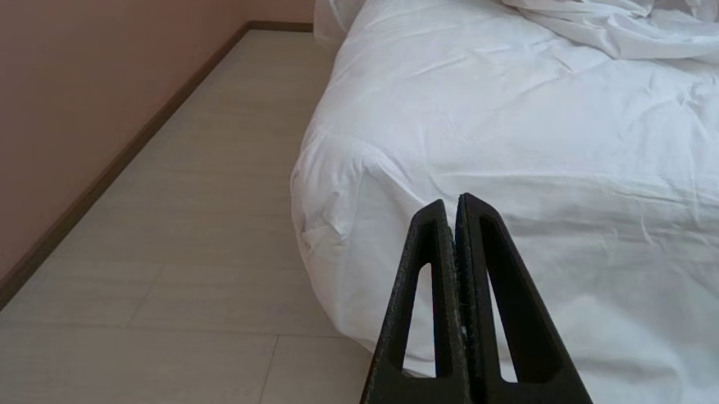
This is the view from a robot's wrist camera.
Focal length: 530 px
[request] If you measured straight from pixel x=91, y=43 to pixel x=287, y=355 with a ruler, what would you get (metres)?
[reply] 0.95
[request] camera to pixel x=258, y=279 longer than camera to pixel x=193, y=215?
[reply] no
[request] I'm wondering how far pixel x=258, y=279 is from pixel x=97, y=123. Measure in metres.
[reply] 0.64
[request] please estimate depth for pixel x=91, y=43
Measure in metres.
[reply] 1.40
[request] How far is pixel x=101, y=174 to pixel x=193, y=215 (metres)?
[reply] 0.29
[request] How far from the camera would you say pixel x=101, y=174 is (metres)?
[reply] 1.44
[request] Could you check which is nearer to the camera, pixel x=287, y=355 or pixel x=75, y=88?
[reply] pixel x=287, y=355
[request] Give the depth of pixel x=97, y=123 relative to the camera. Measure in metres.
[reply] 1.42
